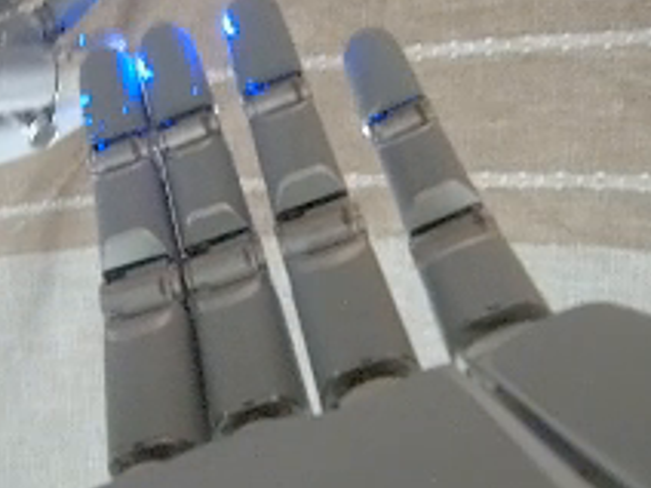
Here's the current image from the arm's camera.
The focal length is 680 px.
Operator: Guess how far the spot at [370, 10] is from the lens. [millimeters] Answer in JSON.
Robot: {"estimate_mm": 670}
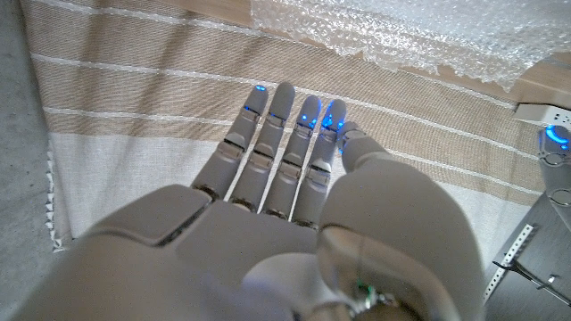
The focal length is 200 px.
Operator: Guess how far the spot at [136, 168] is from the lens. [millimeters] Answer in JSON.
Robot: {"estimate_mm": 576}
